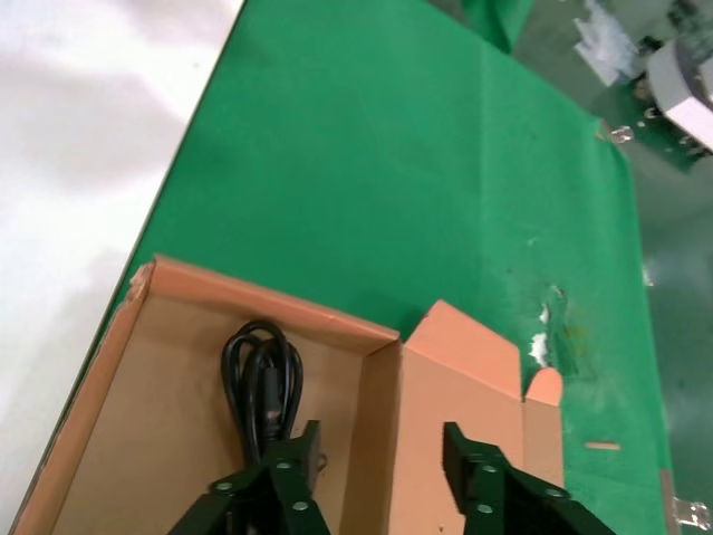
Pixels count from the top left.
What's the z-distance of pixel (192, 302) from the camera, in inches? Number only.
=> 12.0
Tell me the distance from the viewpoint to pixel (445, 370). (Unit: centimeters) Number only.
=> 34.6
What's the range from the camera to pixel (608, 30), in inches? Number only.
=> 107.4
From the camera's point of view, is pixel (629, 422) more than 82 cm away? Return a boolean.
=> false
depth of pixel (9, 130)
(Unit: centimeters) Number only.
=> 28.4
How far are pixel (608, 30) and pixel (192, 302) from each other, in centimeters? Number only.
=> 333.0
